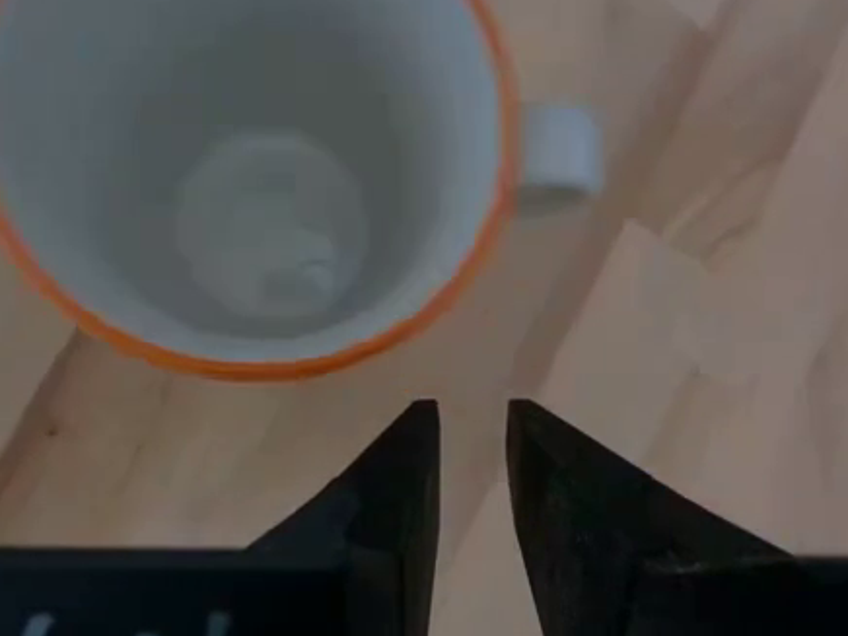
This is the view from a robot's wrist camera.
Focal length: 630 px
Q: In the end effector frame, what up/down move lines me up with the handle? Reply in plain English.
A: Go 4.2 centimetres up.
Q: If the end effector travels 4.1 centimetres straight along where it's pointed, does it stop short of the handle? Return a boolean.
A: false
Q: Does the handle appear on the left or right relative to the tool tip? Reply in plain English.
A: Right for the handle.
